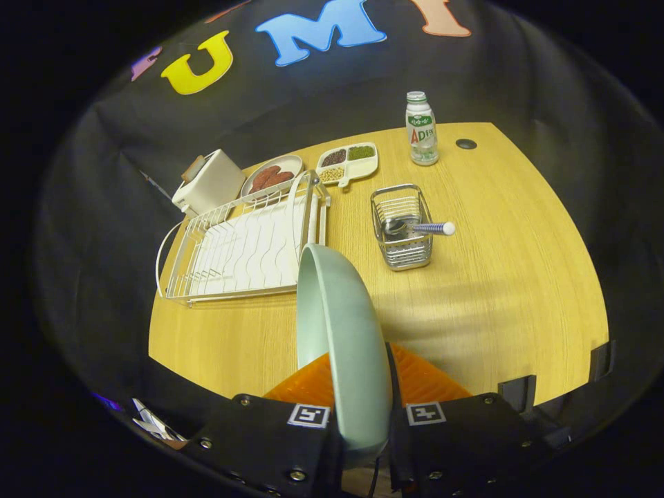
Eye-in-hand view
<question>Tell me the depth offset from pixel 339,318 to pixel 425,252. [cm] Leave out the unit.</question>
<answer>20.6</answer>
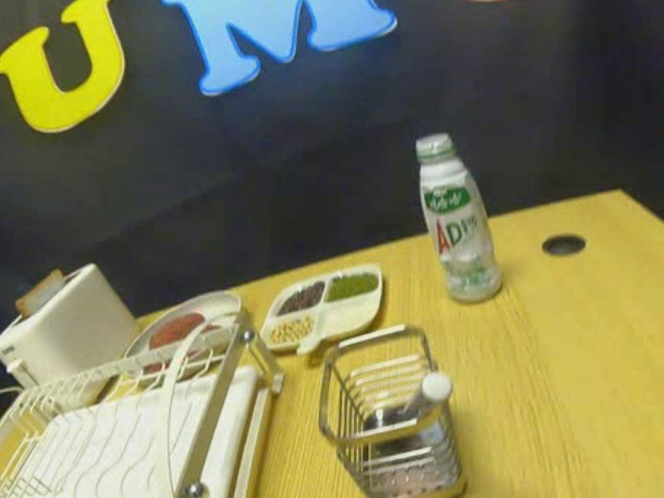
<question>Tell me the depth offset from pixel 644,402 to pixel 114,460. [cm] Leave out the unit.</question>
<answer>14.7</answer>
